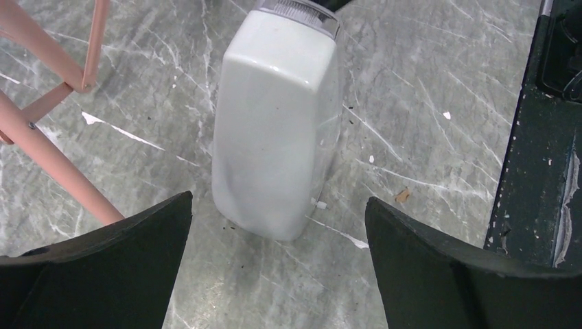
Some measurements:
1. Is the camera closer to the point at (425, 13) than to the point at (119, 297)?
Nope.
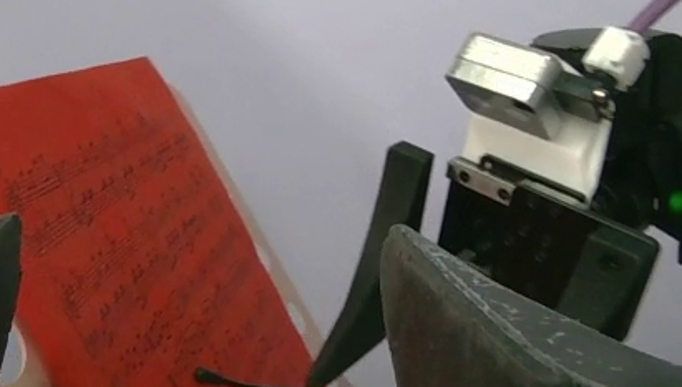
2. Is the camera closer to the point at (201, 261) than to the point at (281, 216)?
Yep.
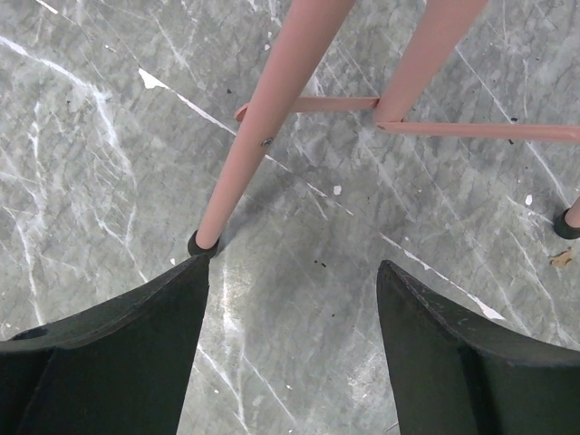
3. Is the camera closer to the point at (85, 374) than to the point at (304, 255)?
Yep.
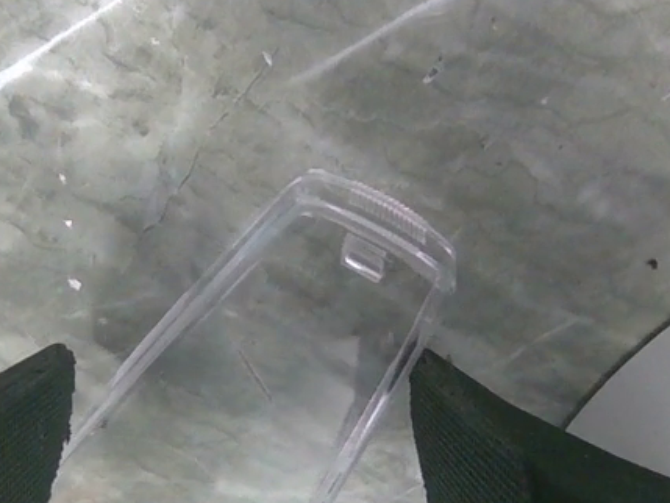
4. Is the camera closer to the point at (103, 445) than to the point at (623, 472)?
Nope.
